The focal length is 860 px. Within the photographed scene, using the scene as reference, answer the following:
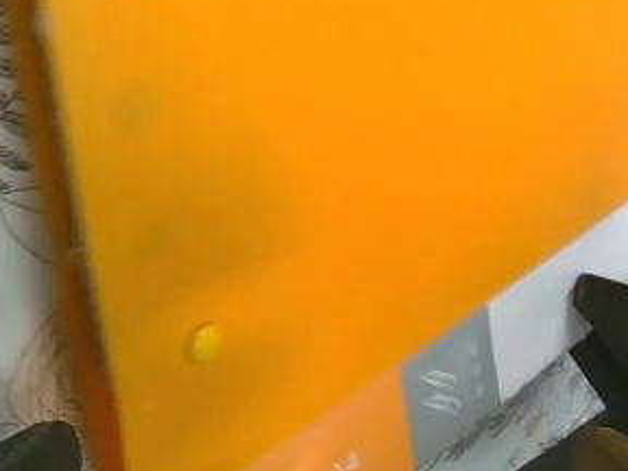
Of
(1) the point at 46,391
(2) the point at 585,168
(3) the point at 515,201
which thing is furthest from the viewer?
(2) the point at 585,168

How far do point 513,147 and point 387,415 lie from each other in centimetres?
8.0

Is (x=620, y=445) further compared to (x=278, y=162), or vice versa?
(x=278, y=162)

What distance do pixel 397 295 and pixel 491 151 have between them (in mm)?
47

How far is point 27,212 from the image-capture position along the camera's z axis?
0.466 feet

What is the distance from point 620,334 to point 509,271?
2.10 inches

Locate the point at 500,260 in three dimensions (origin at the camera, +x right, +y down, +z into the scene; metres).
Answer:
(0.055, 0.008, 0.250)

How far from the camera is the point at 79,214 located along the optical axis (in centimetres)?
13.8

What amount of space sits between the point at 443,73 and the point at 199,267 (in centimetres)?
7.8

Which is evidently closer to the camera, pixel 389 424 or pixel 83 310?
pixel 83 310

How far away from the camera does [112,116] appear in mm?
135

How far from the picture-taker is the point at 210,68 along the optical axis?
14.7 centimetres

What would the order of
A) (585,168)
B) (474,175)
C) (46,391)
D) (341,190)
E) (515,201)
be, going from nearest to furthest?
(46,391)
(341,190)
(474,175)
(515,201)
(585,168)

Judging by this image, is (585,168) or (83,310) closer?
(83,310)

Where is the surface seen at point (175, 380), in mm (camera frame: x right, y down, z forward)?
(-26, 28, 161)

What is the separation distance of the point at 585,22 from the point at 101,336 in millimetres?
167

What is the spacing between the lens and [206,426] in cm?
17.2

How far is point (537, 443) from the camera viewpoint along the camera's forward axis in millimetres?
362

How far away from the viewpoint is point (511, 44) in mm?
218

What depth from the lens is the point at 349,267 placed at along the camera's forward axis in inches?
7.60

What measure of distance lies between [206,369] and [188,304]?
0.053 ft

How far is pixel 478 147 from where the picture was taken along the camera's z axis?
220 mm

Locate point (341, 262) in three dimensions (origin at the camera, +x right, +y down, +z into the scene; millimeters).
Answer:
(6, 6, 190)
